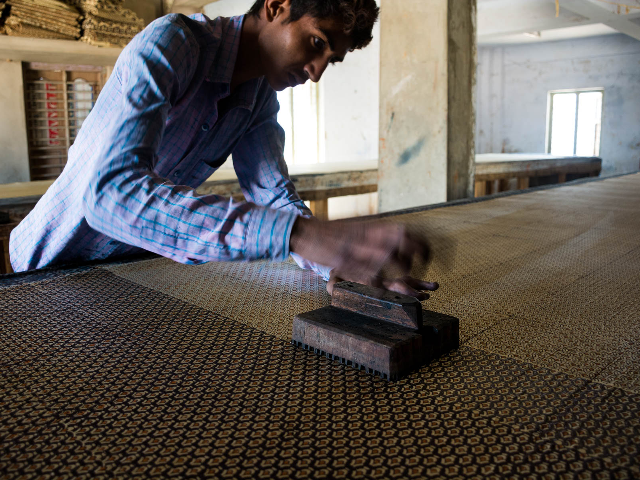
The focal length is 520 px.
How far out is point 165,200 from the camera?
32.8 inches

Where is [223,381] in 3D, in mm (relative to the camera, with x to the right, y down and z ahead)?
(-151, 220, 802)

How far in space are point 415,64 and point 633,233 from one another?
87.5 inches

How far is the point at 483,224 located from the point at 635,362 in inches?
57.6

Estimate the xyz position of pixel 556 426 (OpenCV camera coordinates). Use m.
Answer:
(0.31, 0.24, 0.68)

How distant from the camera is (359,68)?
1062cm

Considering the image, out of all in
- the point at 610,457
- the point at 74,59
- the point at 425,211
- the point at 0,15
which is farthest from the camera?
the point at 74,59

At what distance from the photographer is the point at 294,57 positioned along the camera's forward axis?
118cm

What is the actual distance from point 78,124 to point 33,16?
5.13ft

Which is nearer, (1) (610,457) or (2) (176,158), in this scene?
(1) (610,457)

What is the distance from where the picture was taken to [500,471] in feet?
1.94

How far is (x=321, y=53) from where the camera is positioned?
3.83 ft

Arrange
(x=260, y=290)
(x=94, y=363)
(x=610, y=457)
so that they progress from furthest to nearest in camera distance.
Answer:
(x=260, y=290) → (x=94, y=363) → (x=610, y=457)

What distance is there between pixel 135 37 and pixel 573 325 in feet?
3.47

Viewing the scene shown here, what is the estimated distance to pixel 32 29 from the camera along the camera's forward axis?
4558 mm

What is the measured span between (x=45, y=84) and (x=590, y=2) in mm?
6886

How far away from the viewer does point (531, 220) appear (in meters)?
2.37

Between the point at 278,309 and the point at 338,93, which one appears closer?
the point at 278,309

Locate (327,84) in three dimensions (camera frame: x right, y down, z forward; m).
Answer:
(0.15, -3.08, 10.23)

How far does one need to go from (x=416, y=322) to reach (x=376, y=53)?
34.7 ft

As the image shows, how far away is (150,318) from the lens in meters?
1.06

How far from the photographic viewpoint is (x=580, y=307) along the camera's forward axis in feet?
3.80

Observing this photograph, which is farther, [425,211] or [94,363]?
[425,211]
